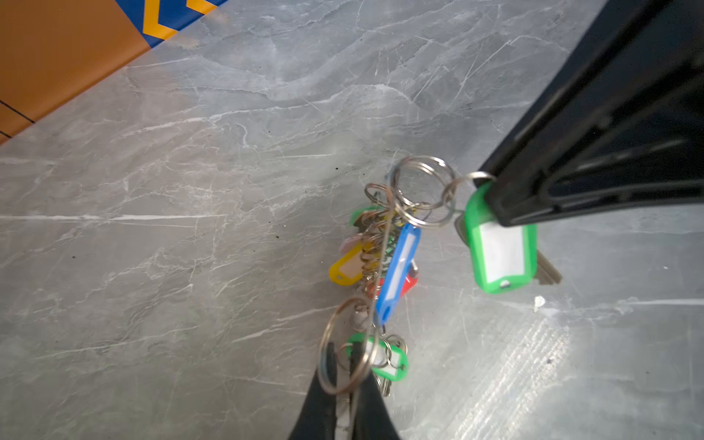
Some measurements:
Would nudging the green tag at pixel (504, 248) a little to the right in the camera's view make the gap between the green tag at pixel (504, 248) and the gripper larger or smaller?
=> Larger.
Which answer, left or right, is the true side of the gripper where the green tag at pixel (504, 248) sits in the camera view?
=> Right.
